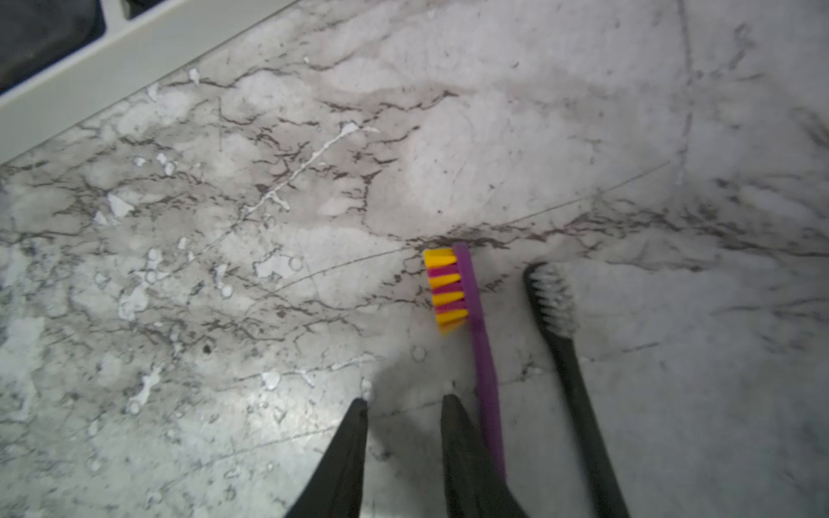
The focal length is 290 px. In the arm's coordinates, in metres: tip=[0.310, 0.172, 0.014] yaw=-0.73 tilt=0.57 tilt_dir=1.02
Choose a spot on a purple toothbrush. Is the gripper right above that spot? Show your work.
Purple toothbrush: at (478, 323)
Where the gripper would land: (406, 413)
Offset right in the picture ≈ 0.024 m
Offset up in the picture ≈ 0.029 m
Picture right, in the arm's axes = (cos(yaw), sin(yaw)) = (cos(-0.73), sin(-0.73)) = (0.745, -0.667)
Picture up, in the arm's axes = (-sin(yaw), cos(yaw)) = (0.667, 0.745)
Move = offset right × picture right + offset up × picture up = 0.024 × (0.745, -0.667) + 0.029 × (0.667, 0.745) = (0.037, 0.006) m
Target = tip + move = (0.310, 0.172) + (0.037, 0.006) = (0.347, 0.178) m
Distance to move = √(0.037² + 0.006²) = 0.037 m
Lined up (within 0.02 m)? 0.037 ≥ 0.02, so no
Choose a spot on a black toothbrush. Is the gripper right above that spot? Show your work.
Black toothbrush: at (568, 358)
Where the gripper would land: (406, 413)
Offset right in the picture ≈ 0.051 m
Offset up in the picture ≈ 0.019 m
Picture right, in the arm's axes = (cos(yaw), sin(yaw)) = (cos(-0.73), sin(-0.73)) = (0.745, -0.667)
Picture up, in the arm's axes = (-sin(yaw), cos(yaw)) = (0.667, 0.745)
Move = offset right × picture right + offset up × picture up = 0.051 × (0.745, -0.667) + 0.019 × (0.667, 0.745) = (0.051, -0.020) m
Target = tip + move = (0.310, 0.172) + (0.051, -0.020) = (0.361, 0.152) m
Distance to move = √(0.051² + (-0.020)²) = 0.055 m
Lined up (within 0.02 m)? 0.055 ≥ 0.02, so no
